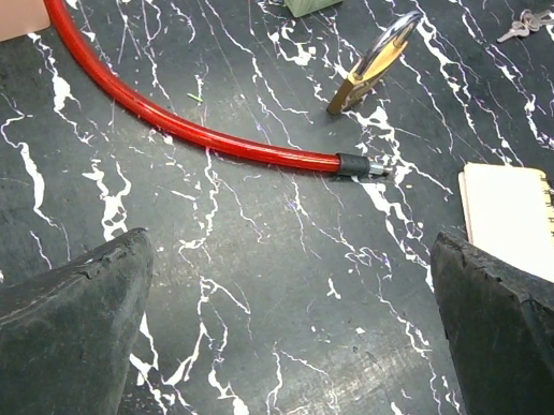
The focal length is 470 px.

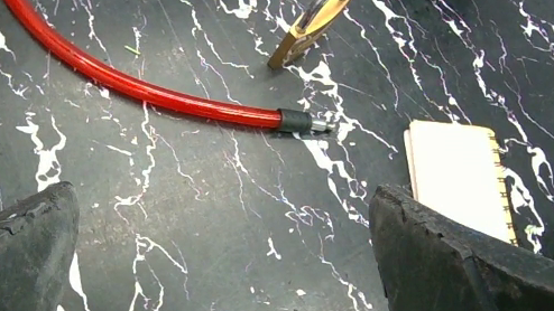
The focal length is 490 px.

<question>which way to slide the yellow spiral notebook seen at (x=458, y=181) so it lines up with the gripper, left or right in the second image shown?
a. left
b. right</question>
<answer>a.</answer>
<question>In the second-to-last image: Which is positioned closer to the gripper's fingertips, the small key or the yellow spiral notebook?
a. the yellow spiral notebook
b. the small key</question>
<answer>a.</answer>
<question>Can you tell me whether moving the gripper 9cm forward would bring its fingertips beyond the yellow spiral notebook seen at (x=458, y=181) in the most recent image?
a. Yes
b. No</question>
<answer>b.</answer>
